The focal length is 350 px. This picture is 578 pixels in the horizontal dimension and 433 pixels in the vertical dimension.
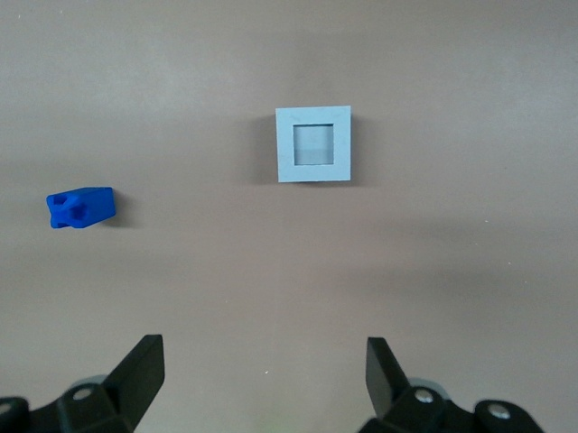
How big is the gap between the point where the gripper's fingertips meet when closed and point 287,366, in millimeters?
477

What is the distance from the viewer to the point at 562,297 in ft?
1.77

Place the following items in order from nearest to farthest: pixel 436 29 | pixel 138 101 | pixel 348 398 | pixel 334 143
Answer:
pixel 334 143 → pixel 436 29 → pixel 138 101 → pixel 348 398

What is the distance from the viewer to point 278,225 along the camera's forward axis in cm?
53.5

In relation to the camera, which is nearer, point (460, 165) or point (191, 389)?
point (460, 165)

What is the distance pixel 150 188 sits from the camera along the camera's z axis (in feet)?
1.74

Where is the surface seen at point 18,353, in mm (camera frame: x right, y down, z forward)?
(-479, 238, 602)

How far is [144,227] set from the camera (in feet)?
1.79

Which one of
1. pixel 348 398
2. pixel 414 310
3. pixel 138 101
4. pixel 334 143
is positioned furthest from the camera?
pixel 348 398

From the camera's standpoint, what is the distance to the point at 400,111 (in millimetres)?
492

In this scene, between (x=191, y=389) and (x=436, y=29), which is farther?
(x=191, y=389)

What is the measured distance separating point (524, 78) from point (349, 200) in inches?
11.54

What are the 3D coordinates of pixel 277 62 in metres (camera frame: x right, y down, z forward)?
(-0.021, -0.216, 0.484)

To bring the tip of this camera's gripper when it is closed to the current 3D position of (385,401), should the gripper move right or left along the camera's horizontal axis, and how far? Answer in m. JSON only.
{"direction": "right", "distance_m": 0.040}

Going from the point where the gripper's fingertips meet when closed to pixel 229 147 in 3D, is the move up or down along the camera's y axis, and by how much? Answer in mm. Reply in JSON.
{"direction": "up", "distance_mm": 156}

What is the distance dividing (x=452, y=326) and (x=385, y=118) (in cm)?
34.8

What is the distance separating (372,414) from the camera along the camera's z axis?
23.68 inches

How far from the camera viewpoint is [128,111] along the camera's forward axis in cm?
50.6

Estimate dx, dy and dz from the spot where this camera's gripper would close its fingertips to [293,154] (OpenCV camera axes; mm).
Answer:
(10, -131, 276)

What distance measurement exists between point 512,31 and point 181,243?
22.09 inches

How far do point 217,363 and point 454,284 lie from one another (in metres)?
0.41

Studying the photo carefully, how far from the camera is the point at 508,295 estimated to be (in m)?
0.55

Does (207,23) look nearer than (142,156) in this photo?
Yes

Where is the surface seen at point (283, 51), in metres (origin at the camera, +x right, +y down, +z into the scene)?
(-0.014, -0.230, 0.481)

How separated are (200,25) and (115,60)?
5.27 inches

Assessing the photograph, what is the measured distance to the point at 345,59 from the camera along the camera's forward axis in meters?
0.48

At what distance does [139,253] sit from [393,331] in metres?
0.43
